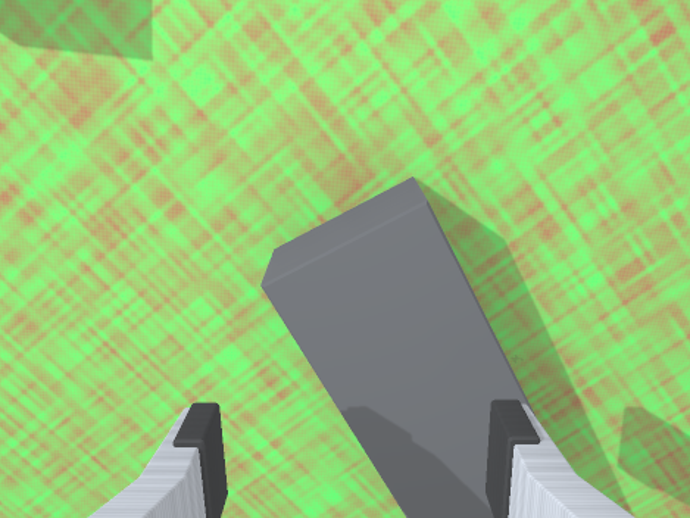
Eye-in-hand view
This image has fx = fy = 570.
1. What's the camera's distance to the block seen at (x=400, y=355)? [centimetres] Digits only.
16.8
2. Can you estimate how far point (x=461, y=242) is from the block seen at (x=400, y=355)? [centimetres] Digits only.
4.8
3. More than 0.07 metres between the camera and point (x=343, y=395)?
Yes
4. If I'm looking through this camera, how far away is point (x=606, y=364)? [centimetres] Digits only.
20.9
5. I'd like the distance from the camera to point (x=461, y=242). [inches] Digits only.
7.6
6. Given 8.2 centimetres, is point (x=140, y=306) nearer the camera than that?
No
